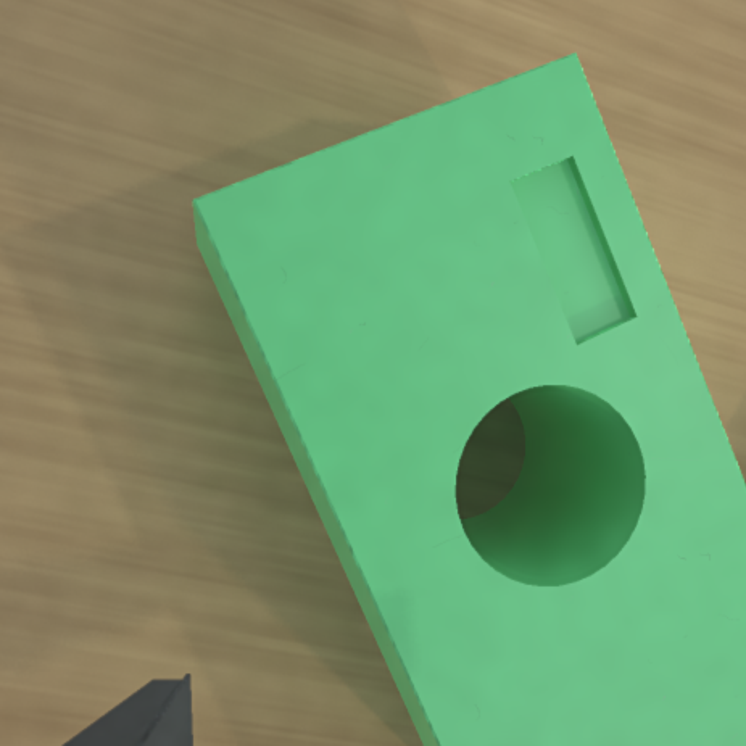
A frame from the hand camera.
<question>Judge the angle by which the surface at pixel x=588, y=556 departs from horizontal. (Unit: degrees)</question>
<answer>90</answer>
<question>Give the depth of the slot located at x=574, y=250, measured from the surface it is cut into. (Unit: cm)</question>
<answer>0.3</answer>
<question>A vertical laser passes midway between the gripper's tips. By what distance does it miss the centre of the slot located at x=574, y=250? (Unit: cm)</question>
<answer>8.0</answer>
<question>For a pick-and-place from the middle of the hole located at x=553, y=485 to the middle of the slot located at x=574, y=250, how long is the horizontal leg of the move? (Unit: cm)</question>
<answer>4.8</answer>
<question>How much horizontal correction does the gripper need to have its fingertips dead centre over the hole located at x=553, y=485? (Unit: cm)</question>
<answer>3.8</answer>
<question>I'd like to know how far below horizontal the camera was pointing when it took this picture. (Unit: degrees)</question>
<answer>80</answer>
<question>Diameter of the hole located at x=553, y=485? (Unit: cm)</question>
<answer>4.2</answer>
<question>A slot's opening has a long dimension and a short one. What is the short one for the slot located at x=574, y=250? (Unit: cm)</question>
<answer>1.5</answer>
